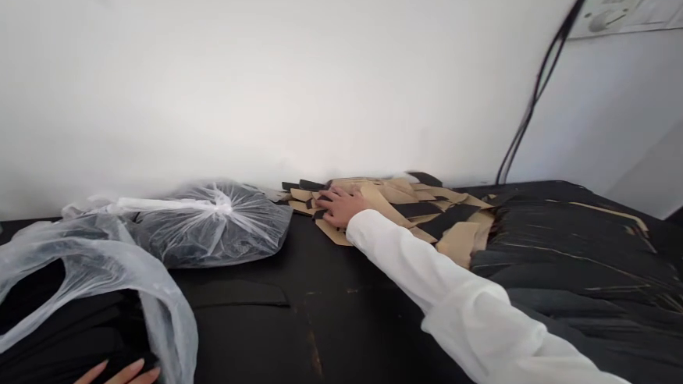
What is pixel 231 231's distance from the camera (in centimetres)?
42.9

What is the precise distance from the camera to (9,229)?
1.441 ft

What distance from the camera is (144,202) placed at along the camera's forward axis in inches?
12.34

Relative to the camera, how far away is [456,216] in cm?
61.5

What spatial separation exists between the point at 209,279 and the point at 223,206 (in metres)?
0.169

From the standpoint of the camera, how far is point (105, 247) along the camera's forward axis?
1.009ft

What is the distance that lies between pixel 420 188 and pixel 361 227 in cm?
25.7

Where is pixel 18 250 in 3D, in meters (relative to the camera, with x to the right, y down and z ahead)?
(-0.440, 0.118, 0.242)

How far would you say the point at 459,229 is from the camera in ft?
1.933

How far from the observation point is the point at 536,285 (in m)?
0.503

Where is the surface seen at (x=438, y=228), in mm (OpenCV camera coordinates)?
(168, 86, 589)

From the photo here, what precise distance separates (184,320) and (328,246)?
29.5cm

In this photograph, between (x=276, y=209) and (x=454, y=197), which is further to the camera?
(x=454, y=197)

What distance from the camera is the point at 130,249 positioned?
319 millimetres

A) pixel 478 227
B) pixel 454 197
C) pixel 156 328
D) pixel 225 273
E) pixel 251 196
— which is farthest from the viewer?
pixel 454 197

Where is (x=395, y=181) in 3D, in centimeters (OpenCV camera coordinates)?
(11.7, -3.8, 68.0)

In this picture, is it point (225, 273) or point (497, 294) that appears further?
point (225, 273)

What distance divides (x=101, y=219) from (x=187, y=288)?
242 millimetres

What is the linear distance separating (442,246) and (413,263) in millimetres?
204

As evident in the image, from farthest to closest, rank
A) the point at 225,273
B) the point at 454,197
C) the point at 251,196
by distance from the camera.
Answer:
the point at 454,197 > the point at 251,196 > the point at 225,273

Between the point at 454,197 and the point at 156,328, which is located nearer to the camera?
the point at 156,328

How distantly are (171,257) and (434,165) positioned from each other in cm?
66.6

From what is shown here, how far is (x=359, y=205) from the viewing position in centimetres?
56.3
